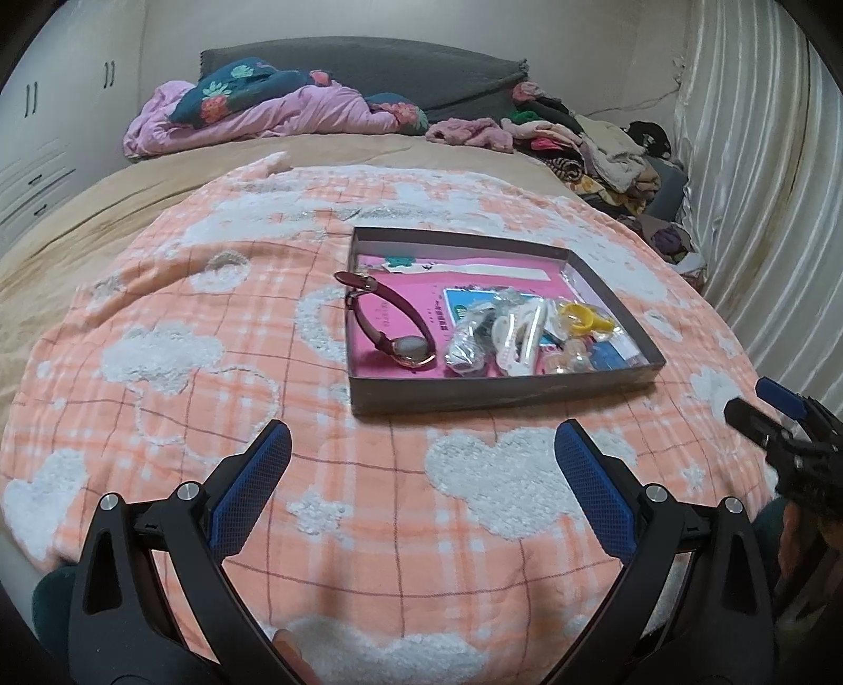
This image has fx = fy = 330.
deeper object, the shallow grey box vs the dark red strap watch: The dark red strap watch.
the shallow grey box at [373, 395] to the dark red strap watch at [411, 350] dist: 6.2 cm.
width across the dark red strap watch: 4.1 cm.
